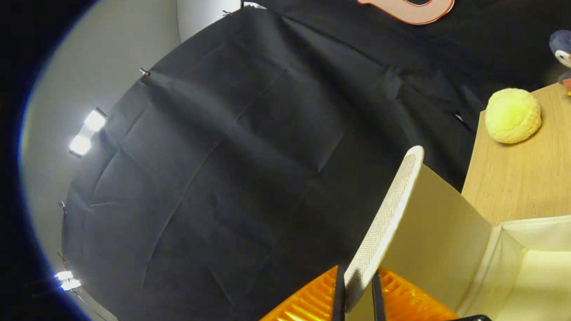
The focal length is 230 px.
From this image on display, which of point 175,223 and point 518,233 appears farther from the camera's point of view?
point 175,223

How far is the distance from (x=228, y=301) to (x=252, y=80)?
3.225 ft

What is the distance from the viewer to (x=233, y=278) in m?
0.729

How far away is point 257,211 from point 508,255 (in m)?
0.734

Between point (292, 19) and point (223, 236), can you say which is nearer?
point (223, 236)

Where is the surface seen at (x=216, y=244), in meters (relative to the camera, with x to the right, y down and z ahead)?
(-0.269, 0.333, 0.757)

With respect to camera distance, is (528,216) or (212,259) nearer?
(528,216)

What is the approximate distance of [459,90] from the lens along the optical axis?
0.720 metres

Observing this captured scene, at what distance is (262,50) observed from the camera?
0.924 meters

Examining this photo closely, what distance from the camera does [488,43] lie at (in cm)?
43.0

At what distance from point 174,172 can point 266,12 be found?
0.899 m

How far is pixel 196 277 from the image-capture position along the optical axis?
72.0 centimetres

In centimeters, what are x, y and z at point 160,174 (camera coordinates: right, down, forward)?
(-49.6, 4.9, 79.7)

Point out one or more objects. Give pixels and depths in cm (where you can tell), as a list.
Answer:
- black cloth wall [236, 179]: 81.2 cm
- cream storage box [565, 221]
- yellow round plush [513, 115]: 32.2 cm

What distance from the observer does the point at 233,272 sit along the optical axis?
73.4cm

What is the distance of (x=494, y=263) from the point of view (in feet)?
0.559

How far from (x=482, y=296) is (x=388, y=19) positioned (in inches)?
37.59

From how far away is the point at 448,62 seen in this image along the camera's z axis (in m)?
0.646
